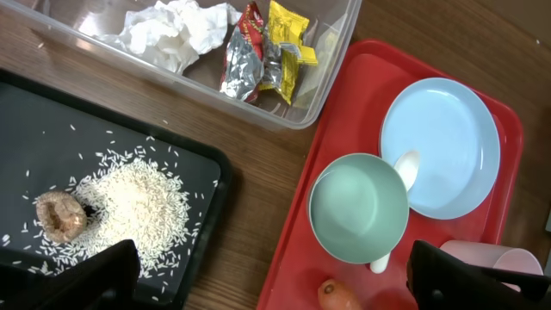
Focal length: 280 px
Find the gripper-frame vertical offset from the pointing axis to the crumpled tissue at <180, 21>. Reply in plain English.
For the arm to point straight at the crumpled tissue at <180, 21>, its up/down shift in the end effector's frame is 7.1 centimeters up.

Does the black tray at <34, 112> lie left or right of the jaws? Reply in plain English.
The black tray at <34, 112> is positioned to the gripper's left.

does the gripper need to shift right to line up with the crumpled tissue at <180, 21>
nope

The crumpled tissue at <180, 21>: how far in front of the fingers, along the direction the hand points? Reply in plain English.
In the gripper's forward direction, the gap from the tips to the crumpled tissue at <180, 21> measures 22.6 centimeters.

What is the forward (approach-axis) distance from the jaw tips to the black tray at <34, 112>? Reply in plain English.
The forward distance from the fingertips along the gripper's axis to the black tray at <34, 112> is 20.1 centimeters.

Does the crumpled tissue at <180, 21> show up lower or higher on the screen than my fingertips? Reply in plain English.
The crumpled tissue at <180, 21> is higher in the shot.

